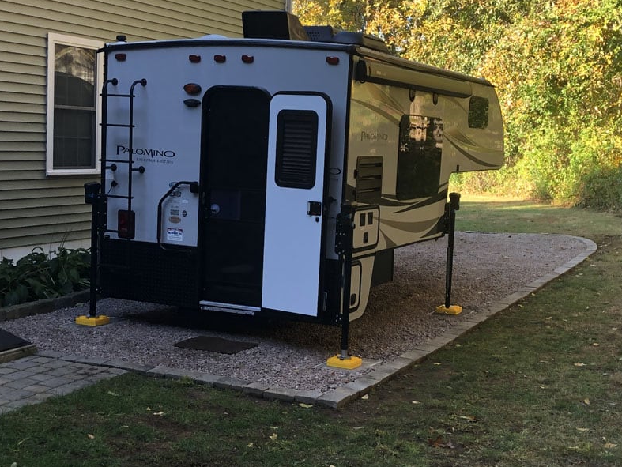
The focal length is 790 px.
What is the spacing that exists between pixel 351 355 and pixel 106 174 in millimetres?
2700

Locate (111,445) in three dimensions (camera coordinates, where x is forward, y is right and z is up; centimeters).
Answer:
(431, -110, -116)

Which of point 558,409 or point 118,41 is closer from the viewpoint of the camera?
point 558,409

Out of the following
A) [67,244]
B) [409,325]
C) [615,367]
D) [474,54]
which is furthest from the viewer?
[474,54]

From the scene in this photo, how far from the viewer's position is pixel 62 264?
824 centimetres

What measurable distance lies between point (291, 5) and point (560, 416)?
9.62 meters

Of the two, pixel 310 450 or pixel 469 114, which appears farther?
pixel 469 114

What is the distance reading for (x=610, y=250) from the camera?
41.8 feet

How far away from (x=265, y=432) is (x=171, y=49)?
138 inches

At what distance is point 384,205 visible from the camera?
689 centimetres

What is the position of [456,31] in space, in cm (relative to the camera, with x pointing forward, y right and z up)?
(2304, 426, 593)

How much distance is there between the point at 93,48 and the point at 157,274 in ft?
13.5

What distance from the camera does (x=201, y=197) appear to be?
6.63m

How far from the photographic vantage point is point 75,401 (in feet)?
16.2

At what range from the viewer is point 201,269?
6.71 metres

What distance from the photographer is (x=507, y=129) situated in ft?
72.7

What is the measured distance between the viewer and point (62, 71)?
9.39 m

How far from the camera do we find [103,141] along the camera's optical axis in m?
6.88

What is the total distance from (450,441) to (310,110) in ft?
9.11

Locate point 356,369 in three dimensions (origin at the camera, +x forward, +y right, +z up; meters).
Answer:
(5.98, 0.35, -1.03)

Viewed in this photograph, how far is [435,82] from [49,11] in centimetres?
464

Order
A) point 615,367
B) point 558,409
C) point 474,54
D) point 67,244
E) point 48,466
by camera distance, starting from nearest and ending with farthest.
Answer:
point 48,466 < point 558,409 < point 615,367 < point 67,244 < point 474,54

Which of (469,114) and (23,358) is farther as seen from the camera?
(469,114)
